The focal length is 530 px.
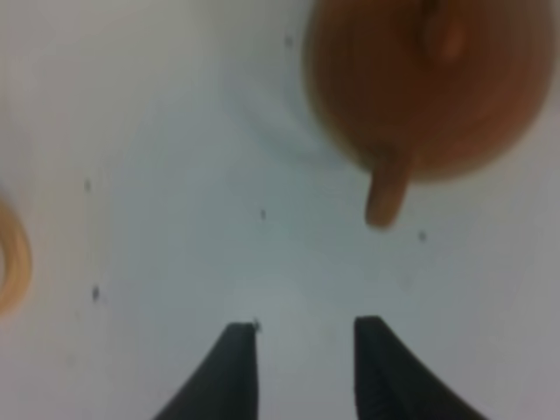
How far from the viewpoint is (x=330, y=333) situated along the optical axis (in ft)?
0.910

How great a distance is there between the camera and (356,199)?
0.262m

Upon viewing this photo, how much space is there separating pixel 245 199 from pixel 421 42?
0.365 ft

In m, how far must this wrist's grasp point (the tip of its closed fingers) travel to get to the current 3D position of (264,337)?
0.169

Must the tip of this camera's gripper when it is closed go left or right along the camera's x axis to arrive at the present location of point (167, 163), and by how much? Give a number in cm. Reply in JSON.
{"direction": "left", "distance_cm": 6.2}

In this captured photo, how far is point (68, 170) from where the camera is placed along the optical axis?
292 mm

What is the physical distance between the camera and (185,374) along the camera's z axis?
30.0cm

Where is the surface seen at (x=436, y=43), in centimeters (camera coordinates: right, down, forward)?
(6.9, -7.5, 24.0)

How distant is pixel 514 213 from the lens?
9.87 inches

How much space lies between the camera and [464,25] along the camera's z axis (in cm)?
23.7

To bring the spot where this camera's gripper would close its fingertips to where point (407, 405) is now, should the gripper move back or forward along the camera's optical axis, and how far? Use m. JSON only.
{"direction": "back", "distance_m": 0.039}

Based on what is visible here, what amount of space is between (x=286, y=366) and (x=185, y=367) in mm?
58

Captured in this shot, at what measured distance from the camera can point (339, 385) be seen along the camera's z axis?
11.07 inches

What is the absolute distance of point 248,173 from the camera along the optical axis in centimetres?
26.9

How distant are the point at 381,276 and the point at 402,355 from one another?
0.171 m

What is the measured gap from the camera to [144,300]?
296mm

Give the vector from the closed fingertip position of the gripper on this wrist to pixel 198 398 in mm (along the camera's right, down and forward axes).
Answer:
(-16, 0, -34)

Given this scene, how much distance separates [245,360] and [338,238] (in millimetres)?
171

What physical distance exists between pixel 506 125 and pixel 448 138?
25mm

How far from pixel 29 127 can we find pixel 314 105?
158 millimetres

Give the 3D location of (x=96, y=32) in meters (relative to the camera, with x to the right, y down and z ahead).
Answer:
(-0.094, -0.090, 0.273)

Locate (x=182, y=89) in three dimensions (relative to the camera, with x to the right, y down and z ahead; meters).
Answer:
(-0.050, -0.061, 0.268)
